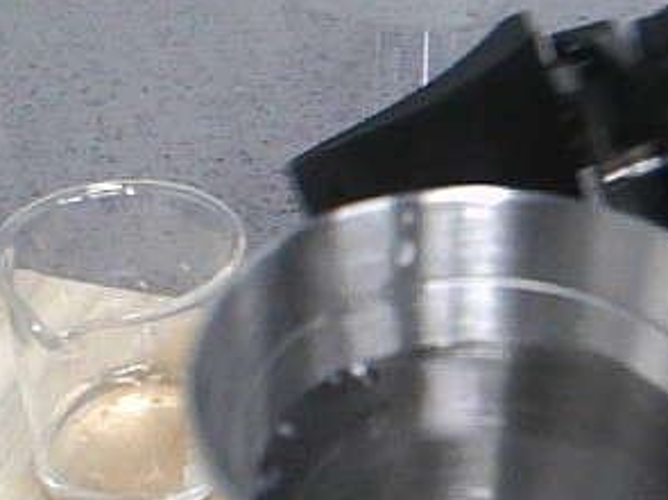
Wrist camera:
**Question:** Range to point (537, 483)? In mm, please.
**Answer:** 115 mm from the camera.

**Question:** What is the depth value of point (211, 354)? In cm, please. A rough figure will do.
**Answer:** I'd say 9 cm.

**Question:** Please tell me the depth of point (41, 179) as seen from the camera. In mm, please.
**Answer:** I'd estimate 412 mm.

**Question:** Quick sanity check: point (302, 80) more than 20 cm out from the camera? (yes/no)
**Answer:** Yes

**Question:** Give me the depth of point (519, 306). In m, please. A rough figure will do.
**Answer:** Approximately 0.11 m.

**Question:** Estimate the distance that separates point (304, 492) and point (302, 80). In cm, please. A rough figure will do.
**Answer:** Around 39 cm.

